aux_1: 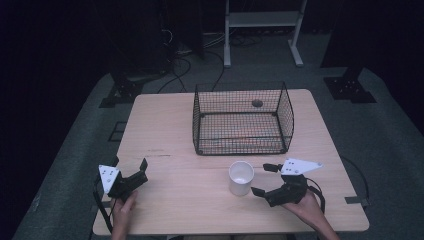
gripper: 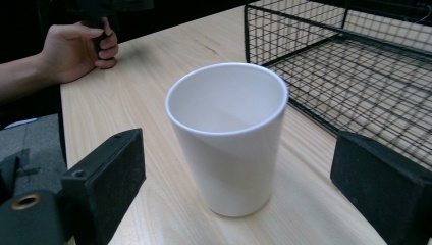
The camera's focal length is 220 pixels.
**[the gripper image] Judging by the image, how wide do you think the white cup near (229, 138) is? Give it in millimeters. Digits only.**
64

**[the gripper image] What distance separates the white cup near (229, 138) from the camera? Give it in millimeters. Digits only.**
111

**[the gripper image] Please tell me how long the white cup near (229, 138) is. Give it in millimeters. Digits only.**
115

